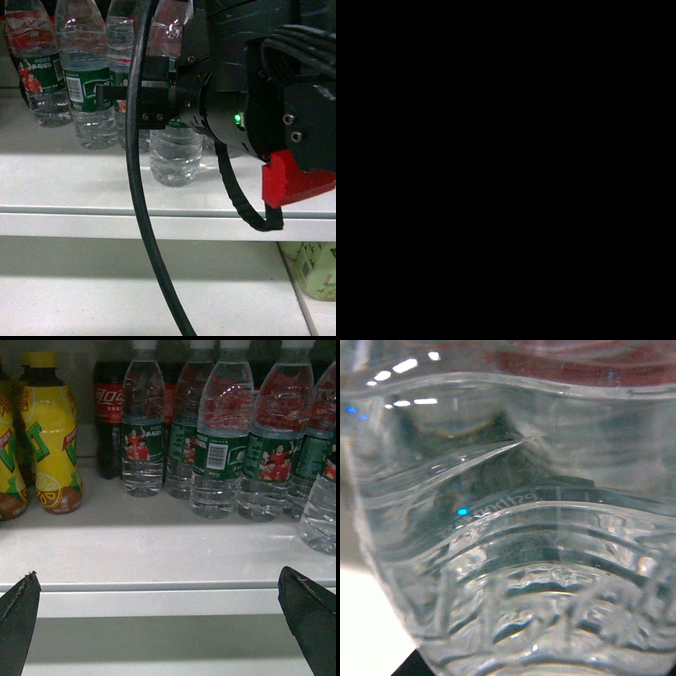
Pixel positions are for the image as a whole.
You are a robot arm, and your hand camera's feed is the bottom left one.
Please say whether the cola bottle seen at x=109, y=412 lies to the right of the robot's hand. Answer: no
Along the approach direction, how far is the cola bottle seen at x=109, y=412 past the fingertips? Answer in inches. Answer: approx. 16.0 in
